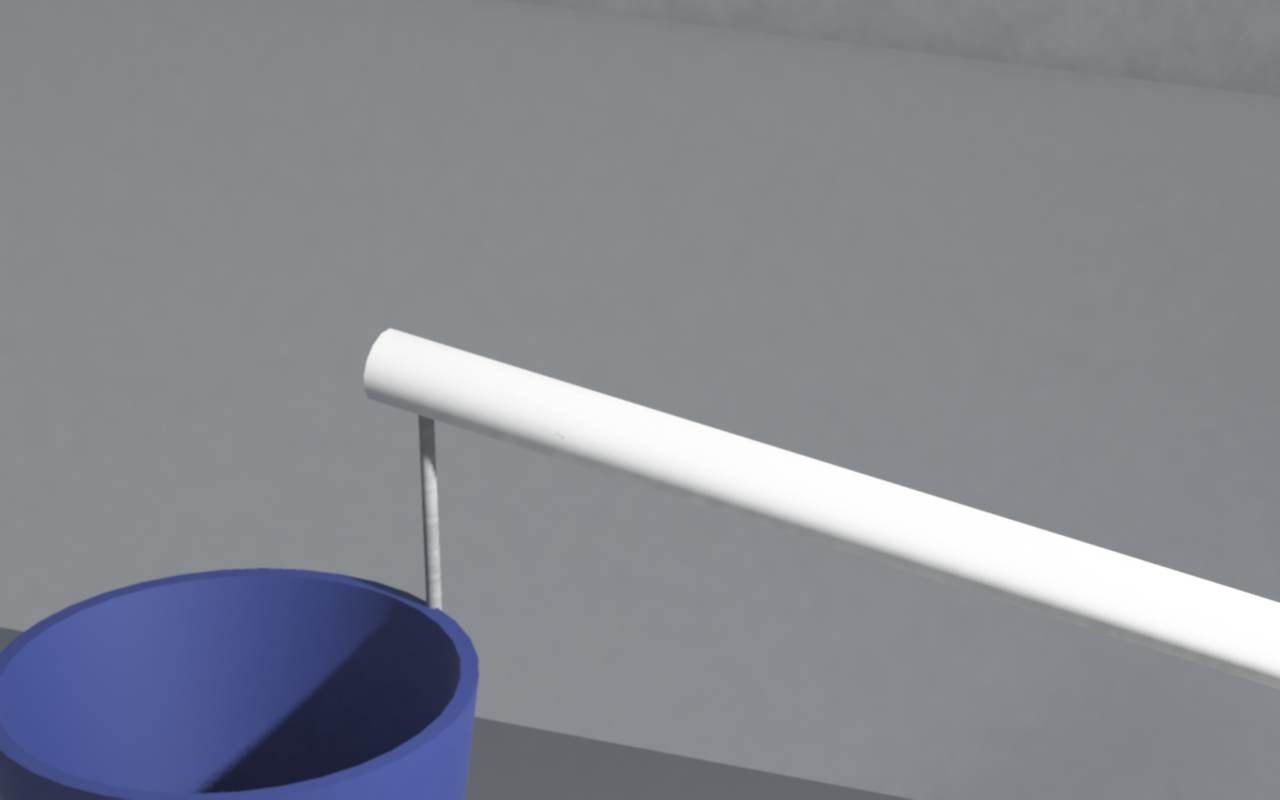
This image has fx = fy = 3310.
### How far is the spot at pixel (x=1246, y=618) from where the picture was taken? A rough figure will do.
0.5 m

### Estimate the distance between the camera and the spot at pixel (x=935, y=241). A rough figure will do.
3.6 m

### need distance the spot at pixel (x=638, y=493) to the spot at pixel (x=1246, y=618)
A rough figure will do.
2.5 m

